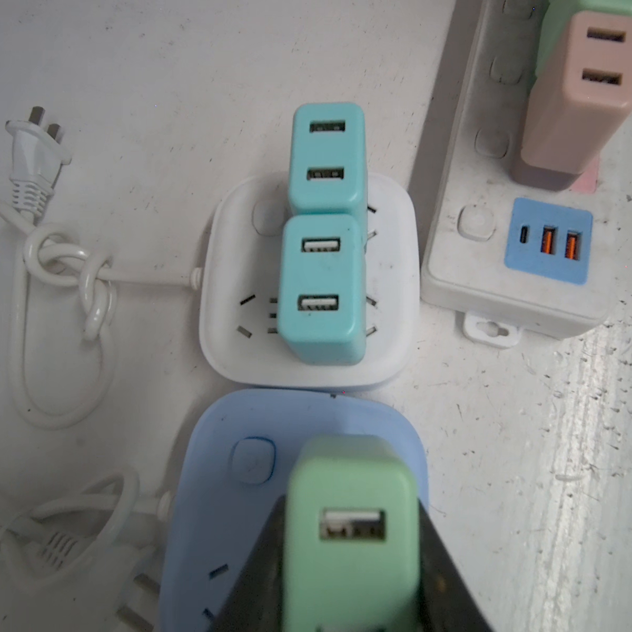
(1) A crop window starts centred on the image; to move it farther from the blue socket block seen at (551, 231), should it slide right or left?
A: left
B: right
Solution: A
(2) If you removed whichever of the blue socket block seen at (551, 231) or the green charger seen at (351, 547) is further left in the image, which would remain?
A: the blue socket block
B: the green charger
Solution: A
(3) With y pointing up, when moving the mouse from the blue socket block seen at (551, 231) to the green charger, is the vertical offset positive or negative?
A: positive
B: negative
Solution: B
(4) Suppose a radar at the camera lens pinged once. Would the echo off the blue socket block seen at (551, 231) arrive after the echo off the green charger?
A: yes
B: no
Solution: A
